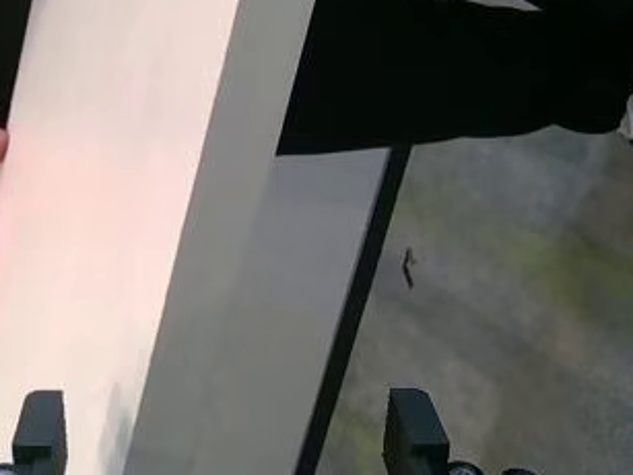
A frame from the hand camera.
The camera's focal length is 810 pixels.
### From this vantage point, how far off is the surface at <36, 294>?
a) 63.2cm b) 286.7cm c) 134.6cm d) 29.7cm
d

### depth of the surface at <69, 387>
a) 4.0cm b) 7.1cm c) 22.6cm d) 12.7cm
c

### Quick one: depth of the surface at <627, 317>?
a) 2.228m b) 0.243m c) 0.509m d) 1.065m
d

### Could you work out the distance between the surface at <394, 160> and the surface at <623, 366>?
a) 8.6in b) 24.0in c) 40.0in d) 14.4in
b

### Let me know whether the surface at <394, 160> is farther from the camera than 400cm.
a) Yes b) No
b

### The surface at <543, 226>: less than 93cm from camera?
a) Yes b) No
b

